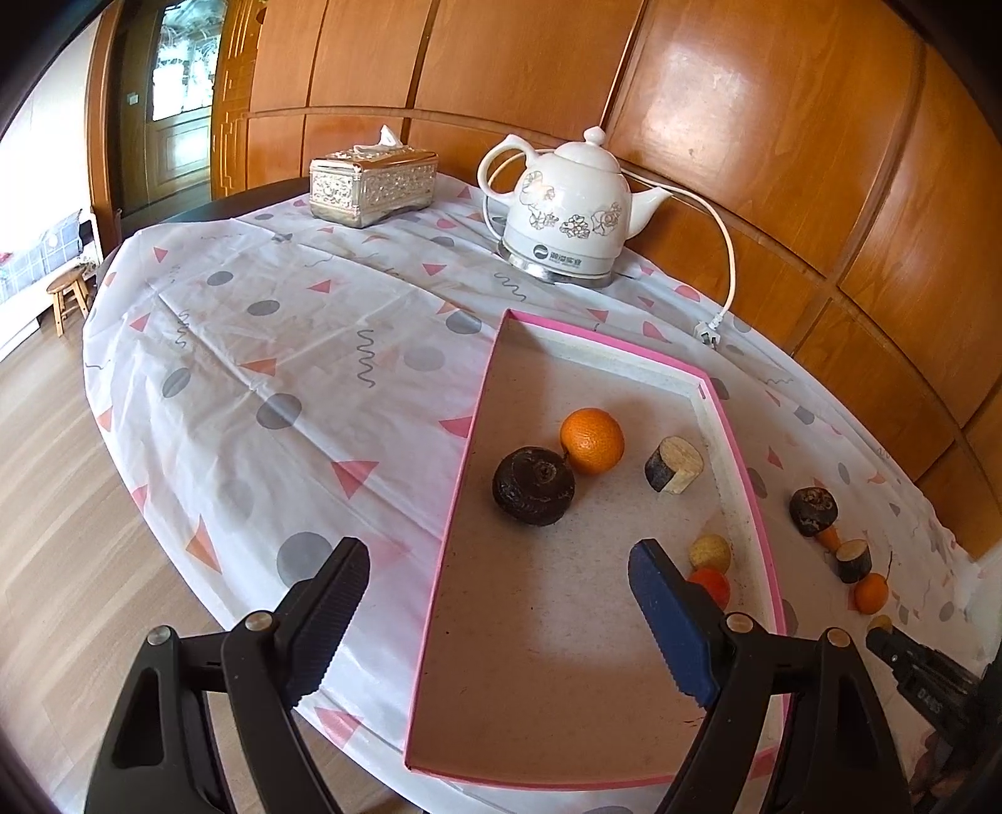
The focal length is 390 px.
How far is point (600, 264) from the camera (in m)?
0.414
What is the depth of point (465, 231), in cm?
46.9
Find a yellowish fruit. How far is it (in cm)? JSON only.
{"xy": [711, 552], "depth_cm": 18.4}
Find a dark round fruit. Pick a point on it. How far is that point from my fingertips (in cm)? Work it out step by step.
Where the fingertips would meet: at (496, 536), depth ~ 13.1 cm
Dark round fruit: at (533, 481), depth ~ 18.8 cm
Forward = object depth - fingertip depth = 18.8 - 13.1 = 5.7 cm
Right of the fingertips ~ 1.8 cm
Down from the fingertips ~ -1.2 cm
Straight-line distance = sqrt(forward**2 + right**2 + down**2) = sqrt(5.7**2 + 1.8**2 + (-1.2)**2) = 6.1 cm
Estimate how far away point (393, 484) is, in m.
0.198
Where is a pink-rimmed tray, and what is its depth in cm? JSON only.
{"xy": [544, 682], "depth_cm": 14.3}
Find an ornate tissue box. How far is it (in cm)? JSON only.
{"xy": [360, 185], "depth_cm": 39.2}
